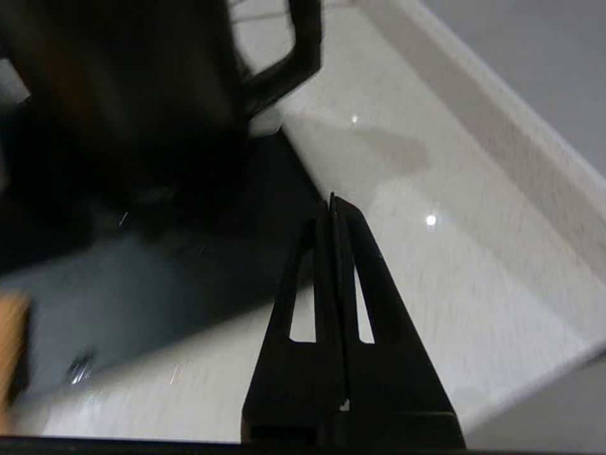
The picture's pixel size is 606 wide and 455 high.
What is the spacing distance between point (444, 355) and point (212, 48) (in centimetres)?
22.4

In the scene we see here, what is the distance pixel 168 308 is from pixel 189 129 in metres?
0.111

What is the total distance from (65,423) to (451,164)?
31.3 cm

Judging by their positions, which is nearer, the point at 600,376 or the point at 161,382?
the point at 161,382

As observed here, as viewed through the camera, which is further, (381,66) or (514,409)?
(381,66)

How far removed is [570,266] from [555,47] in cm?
14.8

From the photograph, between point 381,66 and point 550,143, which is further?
point 381,66

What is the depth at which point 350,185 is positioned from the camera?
1.029ft

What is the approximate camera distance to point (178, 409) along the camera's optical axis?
229 mm

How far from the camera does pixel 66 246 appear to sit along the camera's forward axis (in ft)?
0.876

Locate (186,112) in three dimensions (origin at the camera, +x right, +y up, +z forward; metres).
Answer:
(-0.067, 0.066, 0.235)

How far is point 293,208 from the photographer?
11.55 inches

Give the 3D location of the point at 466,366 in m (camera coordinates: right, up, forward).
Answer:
(0.101, -0.086, 0.253)

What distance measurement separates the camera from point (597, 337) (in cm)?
26.8

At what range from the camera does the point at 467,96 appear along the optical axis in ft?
1.082

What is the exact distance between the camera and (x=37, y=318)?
0.246 metres

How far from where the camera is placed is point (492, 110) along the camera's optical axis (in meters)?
0.314

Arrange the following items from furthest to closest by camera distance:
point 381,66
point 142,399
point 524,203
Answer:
point 381,66, point 524,203, point 142,399

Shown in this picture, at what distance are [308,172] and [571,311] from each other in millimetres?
204

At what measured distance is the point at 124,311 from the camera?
25.2 cm

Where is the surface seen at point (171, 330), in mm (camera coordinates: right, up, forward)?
(-81, -63, 249)

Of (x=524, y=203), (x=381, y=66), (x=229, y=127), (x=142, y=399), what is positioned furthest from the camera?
(x=381, y=66)

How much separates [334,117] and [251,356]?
206 millimetres
